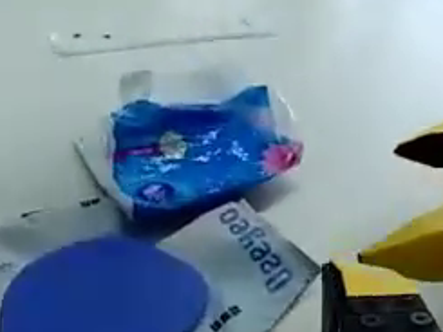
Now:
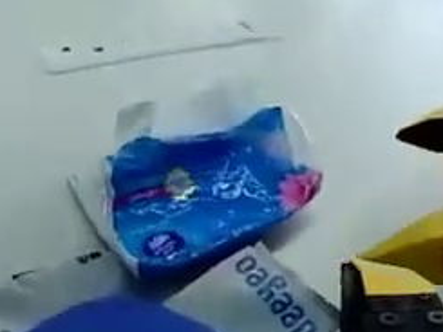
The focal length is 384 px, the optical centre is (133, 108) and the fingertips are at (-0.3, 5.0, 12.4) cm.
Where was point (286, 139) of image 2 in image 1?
[271, 115]
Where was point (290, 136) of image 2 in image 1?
[274, 112]
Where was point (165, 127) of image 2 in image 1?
[163, 94]
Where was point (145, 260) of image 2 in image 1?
[139, 202]
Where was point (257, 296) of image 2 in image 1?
[238, 243]
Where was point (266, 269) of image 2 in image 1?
[248, 221]
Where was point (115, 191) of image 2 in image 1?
[116, 144]
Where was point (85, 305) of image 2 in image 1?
[85, 242]
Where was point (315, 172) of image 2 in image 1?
[296, 143]
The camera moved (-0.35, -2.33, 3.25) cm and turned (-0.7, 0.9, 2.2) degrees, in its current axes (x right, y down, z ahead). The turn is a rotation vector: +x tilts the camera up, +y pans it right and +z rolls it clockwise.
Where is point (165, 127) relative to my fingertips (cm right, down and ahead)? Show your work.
Same point in image 1: (163, 94)
Lens distortion: small
Without the rotation = (163, 94) rotated by (0.7, -0.9, -2.2) degrees = (156, 88)
Shift in y = 88 − 127 = -39 px
Pixels from centre = 88 − 108 = -20 px
Depth = (focal length × move down − pixels from centre × move ahead) / shift = (384 × (-2.33) − (-20) × 3.25) / (-39) = (-894.72 − (-65)) / (-39) = -829.72 / (-39) = 21.3 cm
Right of the camera = (x − centre x) × depth / focal length = (165 − 133) × 21.3 / 384 = 1.8 cm
Down from the camera = (y − centre y) × depth / focal length = (127 − 108) × 21.3 / 384 = 1.1 cm
From the fingertips = (right, down, depth) − fingertips = (1.8, 1.1, 21.3) − (-0.3, 5.0, 12.4) = (2.1, -3.9, 8.9) cm
Would closing now pinch that exact spot? no
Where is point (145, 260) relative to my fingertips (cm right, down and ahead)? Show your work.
Same point in image 1: (139, 202)
Lens distortion: too large to triangulate
Depth ≈ 17.0 cm
Right of the camera ≈ 0.6 cm
Down from the camera ≈ 7.1 cm
From the fingertips = (right, down, depth) − fingertips = (0.6, 7.1, 17.0) − (-0.3, 5.0, 12.4) = (0.9, 2.1, 4.6) cm
Would closing now pinch that exact spot? no
